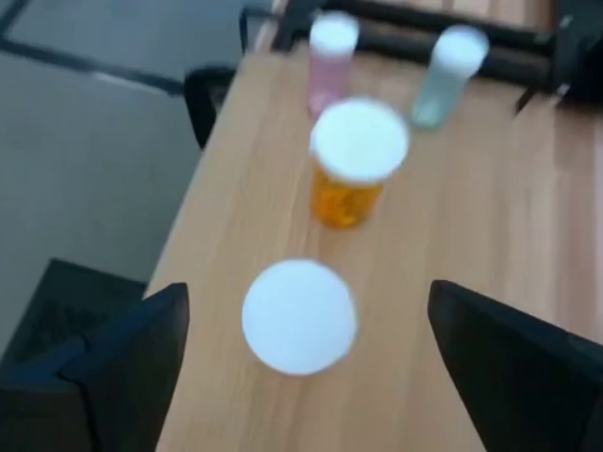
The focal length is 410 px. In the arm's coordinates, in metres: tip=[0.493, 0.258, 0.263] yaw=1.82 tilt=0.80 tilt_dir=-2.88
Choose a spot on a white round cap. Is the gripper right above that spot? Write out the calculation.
White round cap: at (299, 314)
Where the gripper would land: (301, 336)
Gap right in the picture ≈ 0.000 m
Gap up in the picture ≈ 0.008 m
Picture right, in the arm's axes = (cos(yaw), sin(yaw)) = (cos(1.82), sin(1.82)) = (-0.247, 0.969)
Picture up, in the arm's axes = (-sin(yaw), cos(yaw)) = (-0.969, -0.247)
Move = gap right · picture right + gap up · picture up = 0.000 · (-0.247, 0.969) + 0.008 · (-0.969, -0.247) = (-0.008, -0.002) m
Target = tip + move = (0.493, 0.258) + (-0.008, -0.002) = (0.485, 0.256) m
Distance to move = √((-0.008)² + (-0.002)²) = 0.008 m
Lined up (within 0.02 m)? 0.008 < 0.02, so yes
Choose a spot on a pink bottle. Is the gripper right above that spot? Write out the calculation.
Pink bottle: at (336, 26)
Where the gripper would land: (301, 336)
Gap right in the picture ≈ 0.025 m
Gap up in the picture ≈ 0.168 m
Picture right, in the arm's axes = (cos(yaw), sin(yaw)) = (cos(1.82), sin(1.82)) = (-0.247, 0.969)
Picture up, in the arm's axes = (-sin(yaw), cos(yaw)) = (-0.969, -0.247)
Move = gap right · picture right + gap up · picture up = 0.025 · (-0.247, 0.969) + 0.168 · (-0.969, -0.247) = (-0.169, -0.017) m
Target = tip + move = (0.493, 0.258) + (-0.169, -0.017) = (0.324, 0.241) m
Distance to move = √((-0.169)² + (-0.017)²) = 0.170 m
Lined up (within 0.02 m)? 0.170 ≥ 0.02, so no
